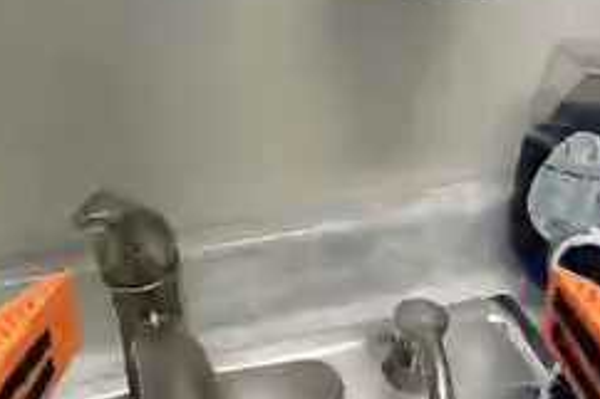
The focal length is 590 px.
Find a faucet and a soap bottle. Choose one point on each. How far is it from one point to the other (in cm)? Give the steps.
Faucet: pixel (427, 360), depth: about 42.2 cm
Soap bottle: pixel (583, 149), depth: about 44.4 cm
Offset in the image plane: about 19.3 cm
Depth offset = 44.4 - 42.2 = 2.2 cm
Total distance = sqrt(offset in the image plane^2 + depth offset^2) = sqrt(19.3^2 + 2.2^2) = 19.4 cm
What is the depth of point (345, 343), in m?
0.51
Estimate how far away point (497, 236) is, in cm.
54.6
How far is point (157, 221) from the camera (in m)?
0.35
